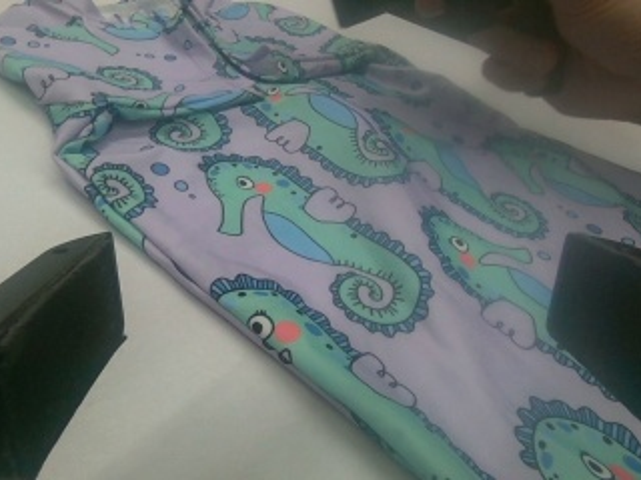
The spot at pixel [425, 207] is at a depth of 0.213 m.
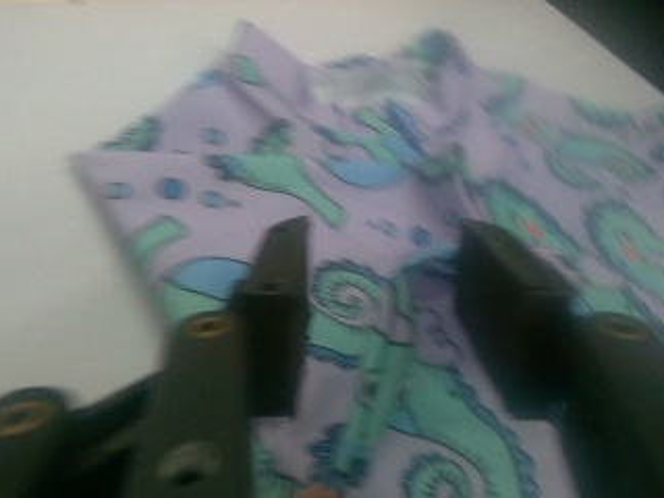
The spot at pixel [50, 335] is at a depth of 0.122 m.
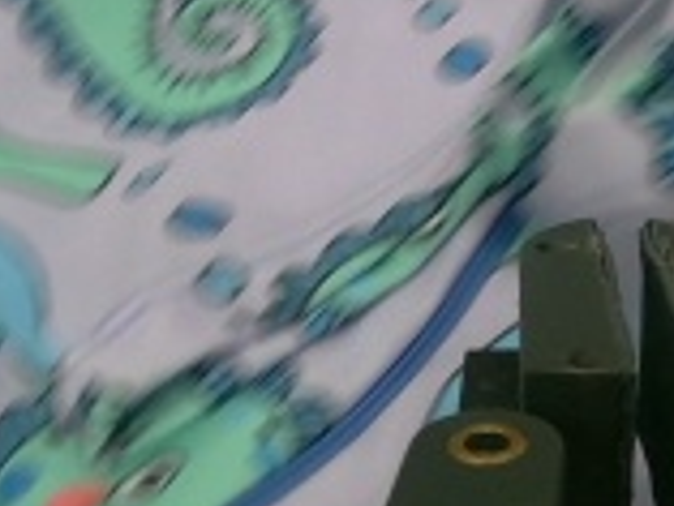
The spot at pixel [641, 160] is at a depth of 0.126 m.
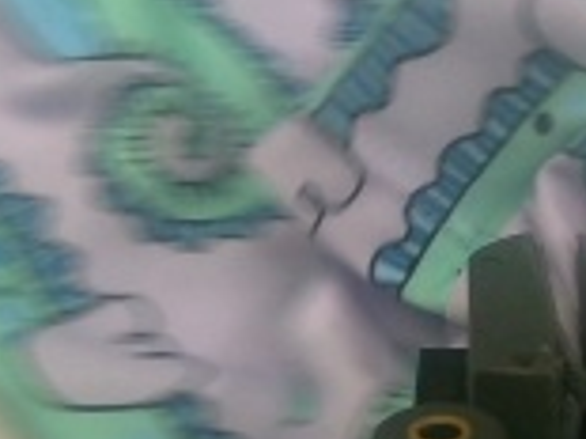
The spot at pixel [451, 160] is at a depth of 0.133 m.
